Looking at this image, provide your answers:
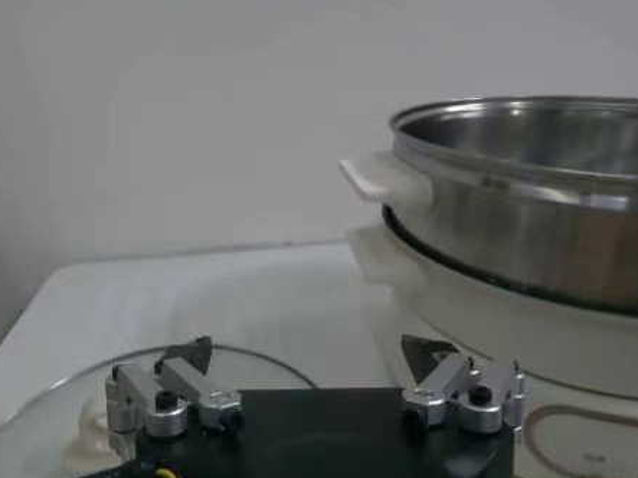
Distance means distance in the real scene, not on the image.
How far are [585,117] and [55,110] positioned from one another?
594 mm

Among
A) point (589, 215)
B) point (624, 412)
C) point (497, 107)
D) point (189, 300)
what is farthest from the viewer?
point (189, 300)

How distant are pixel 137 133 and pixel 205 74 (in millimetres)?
116

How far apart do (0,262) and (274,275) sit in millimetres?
388

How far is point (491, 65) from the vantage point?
0.652 m

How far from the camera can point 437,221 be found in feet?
0.991

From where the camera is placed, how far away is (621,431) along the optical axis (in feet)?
0.896

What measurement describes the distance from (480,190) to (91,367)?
0.386m

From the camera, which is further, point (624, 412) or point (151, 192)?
point (151, 192)

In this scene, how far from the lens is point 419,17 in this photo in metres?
0.611

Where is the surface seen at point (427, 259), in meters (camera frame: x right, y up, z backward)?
(0.067, -0.013, -0.306)

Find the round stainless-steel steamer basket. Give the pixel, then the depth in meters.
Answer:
(569, 202), 0.249 meters

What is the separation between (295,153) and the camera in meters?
0.646

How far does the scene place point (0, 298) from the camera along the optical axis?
64.7 centimetres

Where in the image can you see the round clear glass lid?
(35, 426)

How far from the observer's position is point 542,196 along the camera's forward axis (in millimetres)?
255

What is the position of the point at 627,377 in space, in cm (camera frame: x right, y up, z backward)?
(16.4, -7.4, -26.7)

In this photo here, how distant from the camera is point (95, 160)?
601 millimetres

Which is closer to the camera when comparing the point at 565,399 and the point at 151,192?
the point at 565,399
